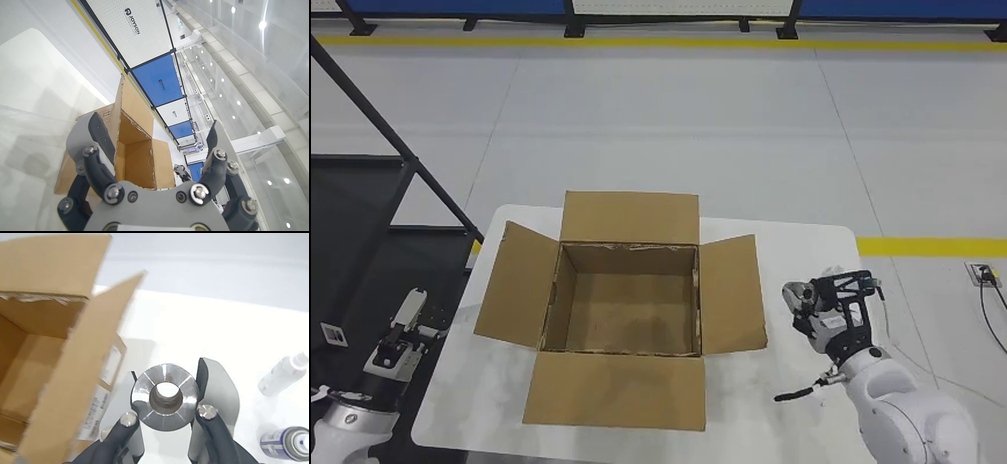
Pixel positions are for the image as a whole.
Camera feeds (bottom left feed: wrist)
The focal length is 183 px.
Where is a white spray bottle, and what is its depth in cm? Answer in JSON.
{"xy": [284, 375], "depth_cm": 26.4}
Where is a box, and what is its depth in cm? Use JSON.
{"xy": [9, 362], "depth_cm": 44.0}
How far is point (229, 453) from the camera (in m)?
0.066
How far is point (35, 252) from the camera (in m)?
0.312
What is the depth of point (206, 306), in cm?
43.5
